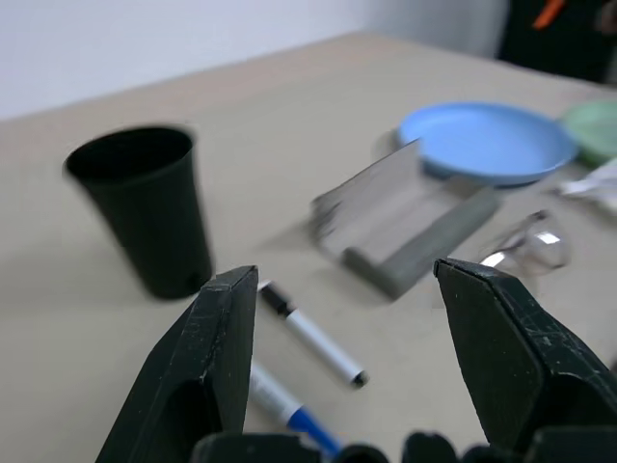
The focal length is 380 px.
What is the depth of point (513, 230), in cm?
33.0
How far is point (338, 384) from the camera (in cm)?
23.2
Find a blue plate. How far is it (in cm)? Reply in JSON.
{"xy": [513, 135], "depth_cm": 44.7}
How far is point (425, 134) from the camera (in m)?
0.457
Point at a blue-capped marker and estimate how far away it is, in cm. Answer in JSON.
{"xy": [266, 391], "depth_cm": 22.3}
